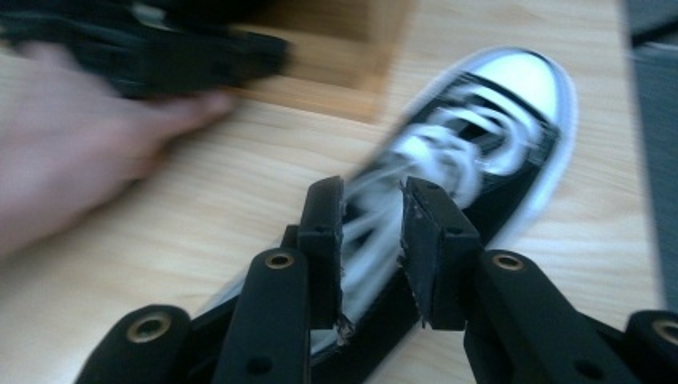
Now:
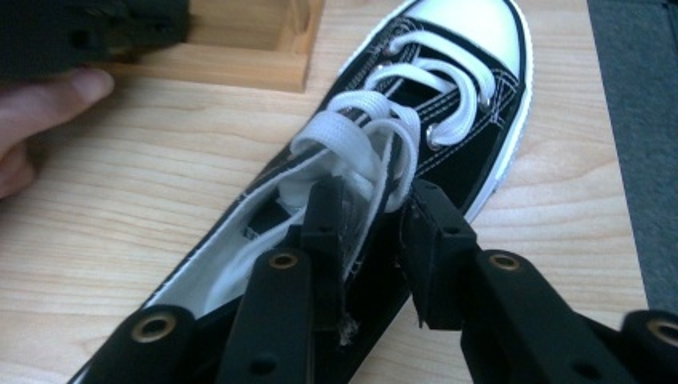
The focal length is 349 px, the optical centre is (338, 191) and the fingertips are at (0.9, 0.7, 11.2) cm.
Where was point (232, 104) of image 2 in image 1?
[316, 127]
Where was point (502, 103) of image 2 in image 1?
[543, 148]
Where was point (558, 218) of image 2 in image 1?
[588, 252]
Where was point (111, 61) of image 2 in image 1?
[230, 85]
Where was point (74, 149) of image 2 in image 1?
[189, 149]
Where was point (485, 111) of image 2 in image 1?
[528, 153]
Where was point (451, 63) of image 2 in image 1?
[502, 112]
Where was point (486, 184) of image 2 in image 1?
[526, 214]
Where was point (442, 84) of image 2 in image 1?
[492, 128]
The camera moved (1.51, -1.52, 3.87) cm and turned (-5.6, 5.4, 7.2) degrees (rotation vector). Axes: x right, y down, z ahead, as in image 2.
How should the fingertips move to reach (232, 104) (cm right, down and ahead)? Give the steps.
Same point in image 1: (316, 127)
Lens distortion: small
Without the rotation = (316, 127) rotated by (5.6, -5.4, -7.2) degrees = (271, 96)
Shift in x = 271 - 232 = 39 px
Pixels from centre = 271 - 338 = -67 px
Depth = (focal length * move right - pixels from centre * move ahead) / shift = (349 * 1.51 - (-67) * 3.87) / 39 = (526.99 - (-259.29)) / 39 = 786.28 / 39 = 20.2 cm
Right of the camera = (x - centre x) * depth / focal length = (232 - 338) * 20.2 / 349 = -6.1 cm
Down from the camera = (y - centre y) * depth / focal length = (104 - 191) * 20.2 / 349 = -5.0 cm
From the fingertips = (right, down, depth) - fingertips = (-6.1, -5.0, 20.2) - (0.9, 0.7, 11.2) = (-7.0, -5.7, 9.0) cm
Between the fingers? no
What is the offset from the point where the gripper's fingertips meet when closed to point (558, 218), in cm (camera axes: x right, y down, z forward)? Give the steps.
Same point in image 1: (588, 252)
Lens distortion: small
Without the rotation = (588, 252) rotated by (5.6, -5.4, -7.2) degrees = (543, 187)
Shift in y = 187 - 218 = -31 px
Pixels from centre = 187 - 191 = -4 px
Depth = (focal length * move down - pixels from centre * move ahead) / shift = (349 * (-1.52) - (-4) * 3.87) / (-31) = (-530.48 - (-15.48)) / (-31) = -515 / (-31) = 16.6 cm
Right of the camera = (x - centre x) * depth / focal length = (558 - 338) * 16.6 / 349 = 10.5 cm
Down from the camera = (y - centre y) * depth / focal length = (218 - 191) * 16.6 / 349 = 1.3 cm
From the fingertips = (right, down, depth) - fingertips = (10.5, 1.3, 16.6) - (0.9, 0.7, 11.2) = (9.6, 0.6, 5.4) cm
Between the fingers? no
